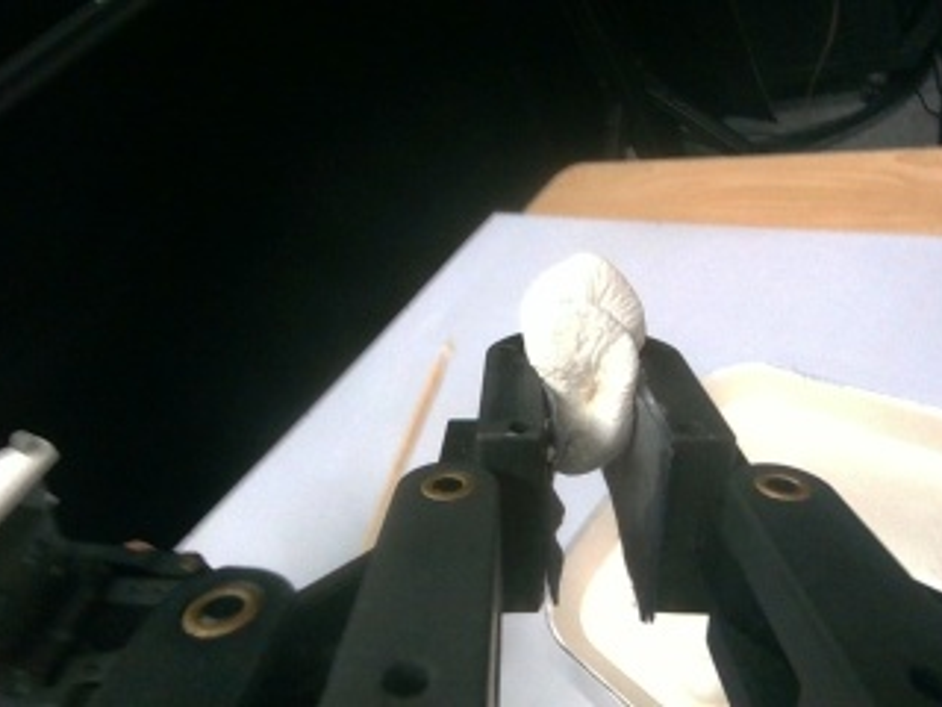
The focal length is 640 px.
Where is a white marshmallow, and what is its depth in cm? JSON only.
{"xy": [581, 313], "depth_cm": 9.4}
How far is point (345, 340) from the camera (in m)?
1.14
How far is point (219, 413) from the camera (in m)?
1.04
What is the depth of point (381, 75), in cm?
111.8
